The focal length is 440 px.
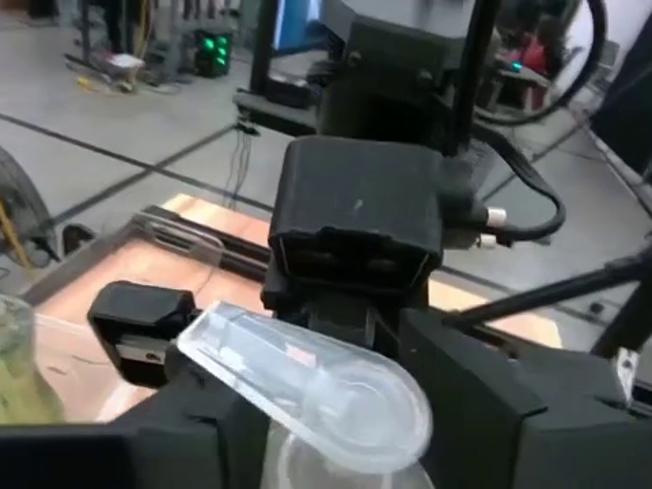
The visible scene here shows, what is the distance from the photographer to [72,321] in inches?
21.55

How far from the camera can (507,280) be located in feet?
8.542

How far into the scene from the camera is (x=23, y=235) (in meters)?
1.496

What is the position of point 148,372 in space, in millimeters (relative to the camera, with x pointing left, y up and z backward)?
(74, -54, -178)

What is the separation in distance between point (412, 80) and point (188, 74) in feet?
18.034

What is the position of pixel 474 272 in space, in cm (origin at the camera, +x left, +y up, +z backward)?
(-85.8, -16.2, -262.2)

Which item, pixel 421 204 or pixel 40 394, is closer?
pixel 421 204

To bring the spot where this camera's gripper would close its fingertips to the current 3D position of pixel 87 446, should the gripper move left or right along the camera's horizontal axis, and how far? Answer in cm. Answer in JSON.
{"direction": "left", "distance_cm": 2.1}

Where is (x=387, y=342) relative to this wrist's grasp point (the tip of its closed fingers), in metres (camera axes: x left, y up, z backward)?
(-0.020, -0.014, -0.045)

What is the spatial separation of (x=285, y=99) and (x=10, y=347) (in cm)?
90.6

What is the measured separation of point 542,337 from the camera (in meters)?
0.750

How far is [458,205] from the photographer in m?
0.137

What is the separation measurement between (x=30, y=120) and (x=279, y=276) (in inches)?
150.98

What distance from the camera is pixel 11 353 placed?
0.280 metres

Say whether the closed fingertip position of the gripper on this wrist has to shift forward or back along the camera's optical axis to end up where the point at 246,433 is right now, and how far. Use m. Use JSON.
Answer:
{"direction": "back", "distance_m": 0.038}

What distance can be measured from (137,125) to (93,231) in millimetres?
3195

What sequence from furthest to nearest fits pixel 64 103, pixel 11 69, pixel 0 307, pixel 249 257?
pixel 11 69, pixel 64 103, pixel 249 257, pixel 0 307

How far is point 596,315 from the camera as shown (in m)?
2.573

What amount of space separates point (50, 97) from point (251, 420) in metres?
4.418

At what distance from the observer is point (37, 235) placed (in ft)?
4.913

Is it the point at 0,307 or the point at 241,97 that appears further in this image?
the point at 241,97

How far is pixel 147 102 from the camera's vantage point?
3997 mm

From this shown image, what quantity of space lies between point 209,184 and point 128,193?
0.542 metres

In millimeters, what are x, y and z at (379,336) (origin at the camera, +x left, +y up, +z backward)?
(-19, -32, -156)

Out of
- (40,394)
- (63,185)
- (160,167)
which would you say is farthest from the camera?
(160,167)

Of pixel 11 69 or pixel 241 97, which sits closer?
pixel 241 97

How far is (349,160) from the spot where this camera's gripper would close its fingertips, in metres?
0.052
